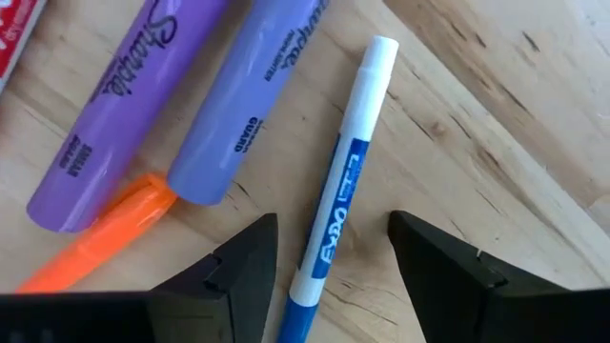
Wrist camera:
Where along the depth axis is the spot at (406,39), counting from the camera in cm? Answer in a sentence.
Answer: From the viewpoint of this photo, the spot at (406,39) is 8 cm away.
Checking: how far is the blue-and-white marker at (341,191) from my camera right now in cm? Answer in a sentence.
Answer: Measured from the camera, the blue-and-white marker at (341,191) is 9 cm away.
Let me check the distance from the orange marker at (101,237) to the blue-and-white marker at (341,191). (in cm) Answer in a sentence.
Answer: The distance of the orange marker at (101,237) from the blue-and-white marker at (341,191) is about 7 cm.
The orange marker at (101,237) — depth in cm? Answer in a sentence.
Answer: The camera is separated from the orange marker at (101,237) by 9 cm.
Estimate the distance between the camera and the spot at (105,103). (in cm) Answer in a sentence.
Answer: The distance between the lens and the spot at (105,103) is 8 cm.
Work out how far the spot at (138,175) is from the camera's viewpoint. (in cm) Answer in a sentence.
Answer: From the lens, the spot at (138,175) is about 10 cm away.
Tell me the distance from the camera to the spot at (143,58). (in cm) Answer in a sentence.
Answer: From where the picture was taken, the spot at (143,58) is about 8 cm away.
